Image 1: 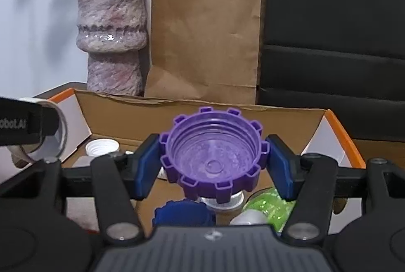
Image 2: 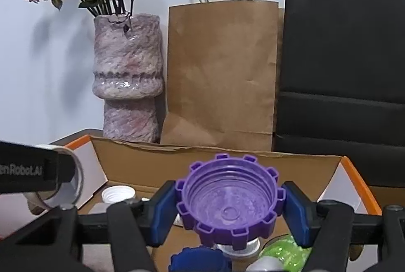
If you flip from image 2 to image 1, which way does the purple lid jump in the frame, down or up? Up
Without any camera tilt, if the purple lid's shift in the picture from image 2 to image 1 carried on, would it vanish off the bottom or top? Top
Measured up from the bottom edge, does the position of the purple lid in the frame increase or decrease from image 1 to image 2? Decrease
